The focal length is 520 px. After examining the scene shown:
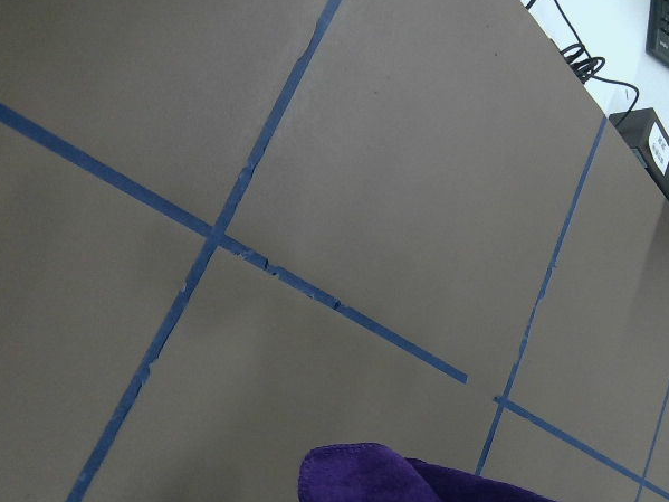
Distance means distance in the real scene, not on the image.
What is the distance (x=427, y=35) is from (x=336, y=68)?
0.12 metres

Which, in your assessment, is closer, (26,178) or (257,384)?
(26,178)

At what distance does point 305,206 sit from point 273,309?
0.293 ft

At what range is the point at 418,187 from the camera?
1.661ft

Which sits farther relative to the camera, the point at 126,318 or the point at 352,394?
the point at 352,394

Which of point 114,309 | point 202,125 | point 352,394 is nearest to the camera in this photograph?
point 114,309

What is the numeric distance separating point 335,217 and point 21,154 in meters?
0.24

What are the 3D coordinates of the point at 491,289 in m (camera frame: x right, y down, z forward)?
(0.174, 0.042, 0.576)

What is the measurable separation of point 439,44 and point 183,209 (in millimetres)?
307

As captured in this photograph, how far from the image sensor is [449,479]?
191 mm

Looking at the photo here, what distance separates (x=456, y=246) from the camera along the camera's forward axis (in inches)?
21.25

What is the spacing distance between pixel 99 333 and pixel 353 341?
0.703ft

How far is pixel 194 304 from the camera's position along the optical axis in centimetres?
38.2

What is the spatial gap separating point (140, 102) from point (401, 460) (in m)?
0.29

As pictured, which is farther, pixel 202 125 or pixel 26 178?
pixel 202 125

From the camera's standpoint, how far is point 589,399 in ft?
2.31

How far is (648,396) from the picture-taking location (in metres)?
0.80

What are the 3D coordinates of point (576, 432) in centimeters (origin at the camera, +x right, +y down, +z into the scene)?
(32.3, 24.1, 69.0)

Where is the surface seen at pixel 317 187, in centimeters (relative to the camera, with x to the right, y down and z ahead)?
(-1.4, -5.4, 44.0)

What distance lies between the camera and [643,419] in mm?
797

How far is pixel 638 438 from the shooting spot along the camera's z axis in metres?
0.79

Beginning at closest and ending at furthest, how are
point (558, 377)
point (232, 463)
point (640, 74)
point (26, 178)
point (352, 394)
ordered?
point (26, 178)
point (232, 463)
point (352, 394)
point (558, 377)
point (640, 74)

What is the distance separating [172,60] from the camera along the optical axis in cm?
36.6
